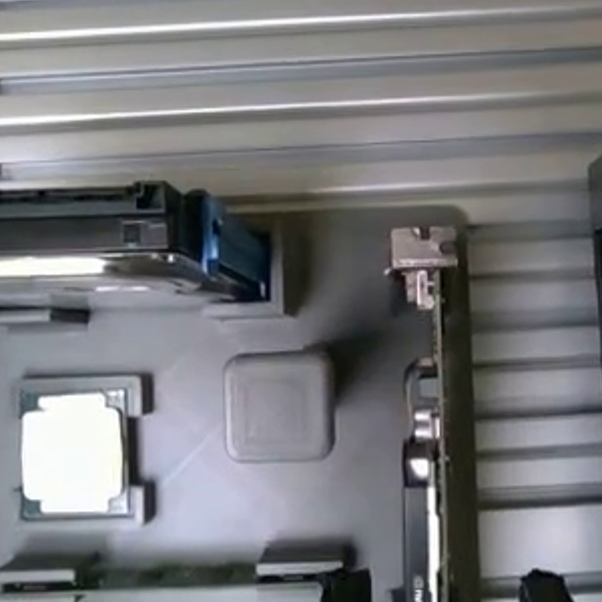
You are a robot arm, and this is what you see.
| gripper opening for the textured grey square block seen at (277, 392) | 2.9 cm |
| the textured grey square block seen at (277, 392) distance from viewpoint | 21.1 cm |
